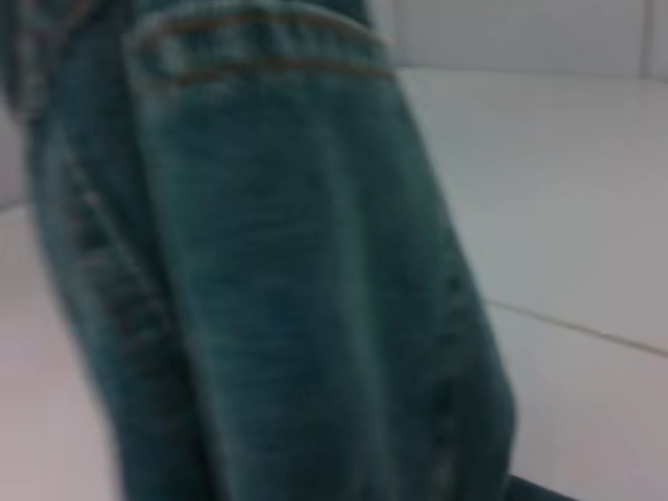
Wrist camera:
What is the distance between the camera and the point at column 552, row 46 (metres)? About 0.852 metres from the camera.
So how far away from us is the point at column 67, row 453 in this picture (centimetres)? 30.4 centimetres or so.
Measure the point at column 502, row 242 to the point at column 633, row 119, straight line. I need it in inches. Straight line: 12.7 inches.
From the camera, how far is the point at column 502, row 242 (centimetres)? I'd estimate 45.4 centimetres.
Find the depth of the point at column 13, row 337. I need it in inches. Looks like 16.1 inches.
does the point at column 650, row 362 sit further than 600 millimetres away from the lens no
